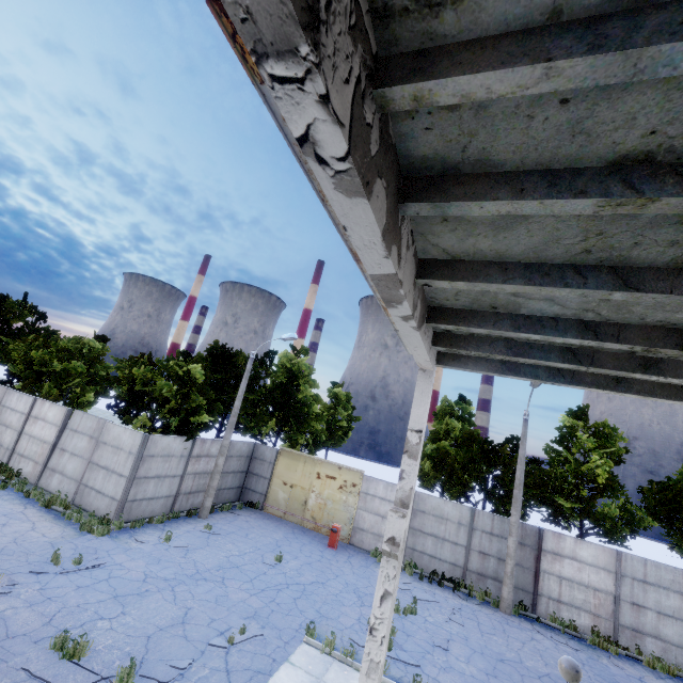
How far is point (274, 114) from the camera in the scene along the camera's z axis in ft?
7.77

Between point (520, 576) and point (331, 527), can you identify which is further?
point (331, 527)

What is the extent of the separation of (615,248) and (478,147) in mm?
1764

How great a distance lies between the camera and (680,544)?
16.6 metres

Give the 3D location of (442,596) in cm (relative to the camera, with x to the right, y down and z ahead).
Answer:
(448, 1131, 1518)

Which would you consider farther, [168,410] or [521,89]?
[168,410]

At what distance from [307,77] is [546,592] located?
829 inches

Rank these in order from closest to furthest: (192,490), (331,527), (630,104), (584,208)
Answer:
(630,104) < (584,208) < (192,490) < (331,527)

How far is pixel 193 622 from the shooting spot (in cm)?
945

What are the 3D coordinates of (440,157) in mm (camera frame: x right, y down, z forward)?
(821, -1531, 2840)

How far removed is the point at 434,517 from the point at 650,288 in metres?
17.5

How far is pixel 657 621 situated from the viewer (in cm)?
1409

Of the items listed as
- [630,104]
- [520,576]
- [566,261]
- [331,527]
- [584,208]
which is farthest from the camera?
[331,527]

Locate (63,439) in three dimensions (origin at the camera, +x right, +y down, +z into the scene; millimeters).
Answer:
(-13674, 4803, 16797)

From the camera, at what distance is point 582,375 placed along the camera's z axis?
6.13 m

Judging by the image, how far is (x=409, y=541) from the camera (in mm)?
17891

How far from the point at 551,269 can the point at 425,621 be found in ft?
46.8

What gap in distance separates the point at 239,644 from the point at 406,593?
313 inches

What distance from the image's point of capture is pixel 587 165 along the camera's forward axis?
8.46 ft

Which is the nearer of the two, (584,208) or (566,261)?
(584,208)

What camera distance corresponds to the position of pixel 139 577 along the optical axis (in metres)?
10.9

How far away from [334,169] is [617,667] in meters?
19.8

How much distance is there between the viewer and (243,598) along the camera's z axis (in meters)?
11.2
